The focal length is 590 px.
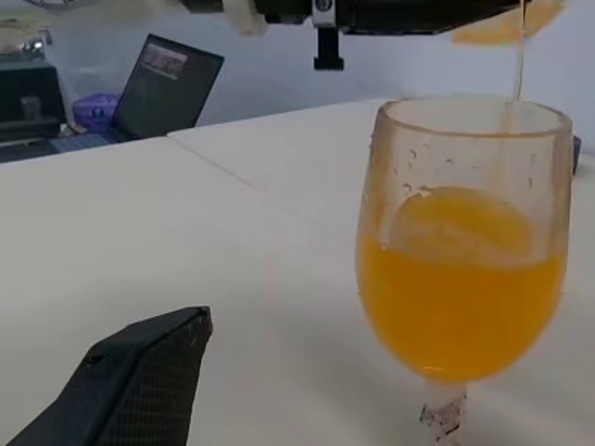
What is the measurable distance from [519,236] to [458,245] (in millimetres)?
19

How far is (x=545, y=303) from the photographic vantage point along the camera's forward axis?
0.607 feet

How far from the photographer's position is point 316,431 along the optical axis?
0.28 meters

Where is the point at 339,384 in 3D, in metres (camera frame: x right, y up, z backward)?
(0.023, -0.088, -0.314)

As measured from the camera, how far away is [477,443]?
27.0 centimetres

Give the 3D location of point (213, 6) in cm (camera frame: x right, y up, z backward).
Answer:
(-3.6, 9.4, -26.7)

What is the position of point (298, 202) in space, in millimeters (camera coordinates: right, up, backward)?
(2, 19, -557)

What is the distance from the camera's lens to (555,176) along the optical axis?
0.17m

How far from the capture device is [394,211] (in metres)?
0.18

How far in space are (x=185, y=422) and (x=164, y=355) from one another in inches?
0.56

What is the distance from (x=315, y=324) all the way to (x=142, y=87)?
92.3cm

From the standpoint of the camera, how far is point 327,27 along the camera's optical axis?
0.25 metres

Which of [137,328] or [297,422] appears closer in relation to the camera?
[137,328]

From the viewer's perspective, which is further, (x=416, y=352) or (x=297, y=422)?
(x=297, y=422)

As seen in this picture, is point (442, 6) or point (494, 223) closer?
point (494, 223)

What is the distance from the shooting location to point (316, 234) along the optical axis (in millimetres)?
489

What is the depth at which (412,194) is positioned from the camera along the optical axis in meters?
0.17

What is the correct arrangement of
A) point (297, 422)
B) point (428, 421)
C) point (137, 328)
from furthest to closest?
point (297, 422), point (428, 421), point (137, 328)

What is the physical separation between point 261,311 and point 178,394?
0.30 meters

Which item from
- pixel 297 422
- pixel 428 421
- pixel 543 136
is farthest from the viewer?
pixel 297 422

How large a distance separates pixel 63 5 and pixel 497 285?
20.8 centimetres

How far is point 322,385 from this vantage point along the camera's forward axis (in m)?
0.31

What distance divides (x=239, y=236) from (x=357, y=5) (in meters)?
0.27
